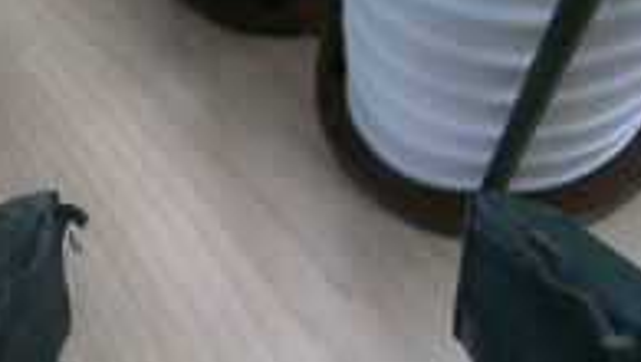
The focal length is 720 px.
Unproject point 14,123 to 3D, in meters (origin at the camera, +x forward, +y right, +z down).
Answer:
(0.249, -0.112, -0.021)

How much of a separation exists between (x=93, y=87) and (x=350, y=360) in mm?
135

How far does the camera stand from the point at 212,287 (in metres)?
0.214

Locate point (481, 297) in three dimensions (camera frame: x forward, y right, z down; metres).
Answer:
(0.099, 0.021, 0.016)

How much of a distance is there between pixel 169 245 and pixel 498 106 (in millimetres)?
107

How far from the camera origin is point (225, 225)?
224 mm

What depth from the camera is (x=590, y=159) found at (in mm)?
202

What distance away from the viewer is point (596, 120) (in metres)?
0.183

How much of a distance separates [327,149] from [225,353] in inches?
2.90

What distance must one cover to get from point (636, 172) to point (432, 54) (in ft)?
0.261

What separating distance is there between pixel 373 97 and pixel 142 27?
0.110m

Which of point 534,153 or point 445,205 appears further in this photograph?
point 445,205

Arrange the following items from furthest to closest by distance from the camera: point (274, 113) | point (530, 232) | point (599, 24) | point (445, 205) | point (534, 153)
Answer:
1. point (274, 113)
2. point (445, 205)
3. point (534, 153)
4. point (599, 24)
5. point (530, 232)

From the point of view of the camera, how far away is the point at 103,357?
8.10 inches

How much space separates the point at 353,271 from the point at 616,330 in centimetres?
14.2

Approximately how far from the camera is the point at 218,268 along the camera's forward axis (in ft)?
0.714

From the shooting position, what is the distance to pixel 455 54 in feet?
0.534

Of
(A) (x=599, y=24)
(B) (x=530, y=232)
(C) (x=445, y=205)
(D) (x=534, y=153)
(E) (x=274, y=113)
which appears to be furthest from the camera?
(E) (x=274, y=113)

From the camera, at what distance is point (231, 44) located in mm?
259

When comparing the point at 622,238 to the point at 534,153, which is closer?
the point at 534,153

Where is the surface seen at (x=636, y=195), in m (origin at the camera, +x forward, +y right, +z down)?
(0.217, 0.087, 0.004)

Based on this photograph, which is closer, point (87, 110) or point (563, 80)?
point (563, 80)

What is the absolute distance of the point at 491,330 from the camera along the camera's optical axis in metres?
0.096
